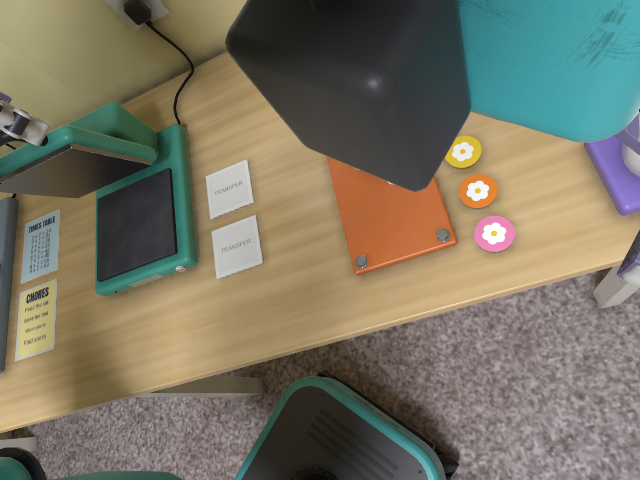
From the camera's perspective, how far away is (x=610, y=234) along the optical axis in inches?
22.86

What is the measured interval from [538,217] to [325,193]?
1.083 ft

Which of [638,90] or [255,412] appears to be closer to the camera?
[638,90]

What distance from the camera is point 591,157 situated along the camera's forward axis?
23.80 inches

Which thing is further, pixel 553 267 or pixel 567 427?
pixel 567 427

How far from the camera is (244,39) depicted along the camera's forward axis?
0.069 m

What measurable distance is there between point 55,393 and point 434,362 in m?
0.977

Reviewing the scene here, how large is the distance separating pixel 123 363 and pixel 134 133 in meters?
0.427

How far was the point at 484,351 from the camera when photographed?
129.2 cm

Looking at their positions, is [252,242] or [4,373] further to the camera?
[4,373]

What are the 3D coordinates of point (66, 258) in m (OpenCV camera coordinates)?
(-0.543, 0.040, 0.956)

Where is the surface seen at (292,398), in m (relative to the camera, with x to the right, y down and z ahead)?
(-0.075, 0.432, 1.216)

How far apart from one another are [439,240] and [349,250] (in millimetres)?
137

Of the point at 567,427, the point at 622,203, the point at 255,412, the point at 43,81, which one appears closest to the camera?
the point at 622,203

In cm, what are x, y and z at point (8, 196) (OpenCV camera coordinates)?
(-77.0, -10.7, 110.3)

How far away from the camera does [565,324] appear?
1.236 m

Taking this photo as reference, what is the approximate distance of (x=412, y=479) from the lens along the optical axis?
104.7cm

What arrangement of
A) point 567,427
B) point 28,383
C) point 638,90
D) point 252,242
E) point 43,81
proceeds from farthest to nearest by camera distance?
point 567,427 → point 43,81 → point 28,383 → point 252,242 → point 638,90

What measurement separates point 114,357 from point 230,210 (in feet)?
1.137

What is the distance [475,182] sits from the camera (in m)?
0.661

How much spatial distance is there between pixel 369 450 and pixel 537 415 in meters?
0.472

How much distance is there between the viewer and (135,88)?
1029 millimetres

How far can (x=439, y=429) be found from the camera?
1.274m
